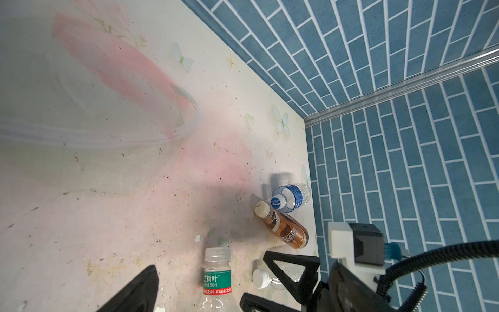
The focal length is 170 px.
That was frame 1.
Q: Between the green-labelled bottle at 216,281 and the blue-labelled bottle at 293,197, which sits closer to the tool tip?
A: Should be the green-labelled bottle.
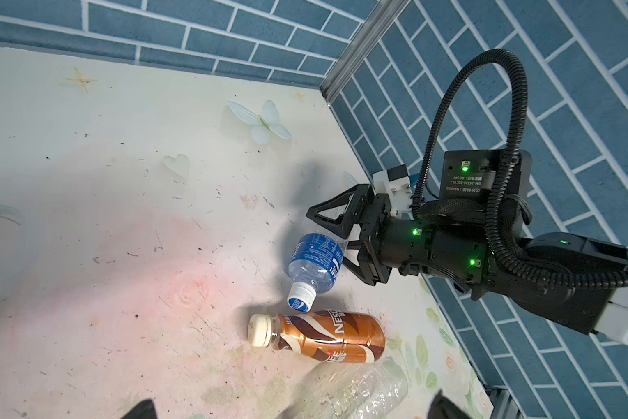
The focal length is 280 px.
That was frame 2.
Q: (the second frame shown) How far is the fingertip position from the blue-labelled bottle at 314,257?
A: I estimate 250 mm.
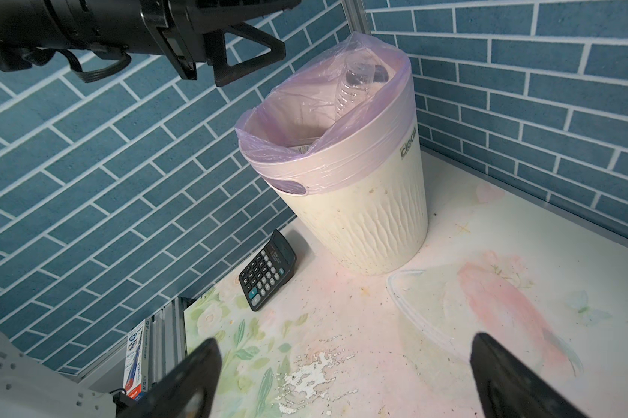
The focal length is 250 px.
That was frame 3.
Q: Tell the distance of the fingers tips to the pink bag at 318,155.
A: About 207 mm.
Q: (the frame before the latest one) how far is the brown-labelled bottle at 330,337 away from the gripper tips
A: My estimate: 239 mm.
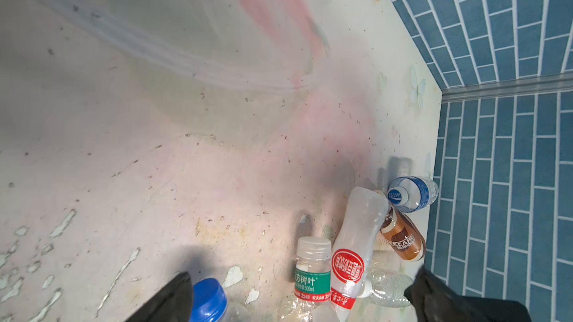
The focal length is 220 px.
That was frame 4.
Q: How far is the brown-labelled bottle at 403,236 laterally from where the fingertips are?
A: It comes to 185 mm to the right.
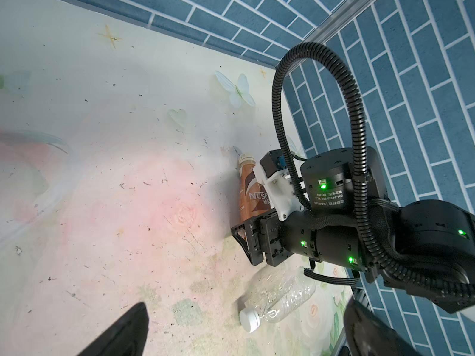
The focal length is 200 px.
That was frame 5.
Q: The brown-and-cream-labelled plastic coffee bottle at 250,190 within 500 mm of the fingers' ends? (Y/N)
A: Y
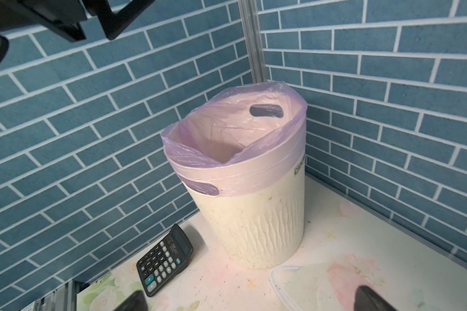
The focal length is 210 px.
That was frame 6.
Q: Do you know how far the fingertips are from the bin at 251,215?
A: 267 mm from the fingertips.
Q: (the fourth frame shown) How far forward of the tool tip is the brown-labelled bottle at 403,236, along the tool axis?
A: About 231 mm.
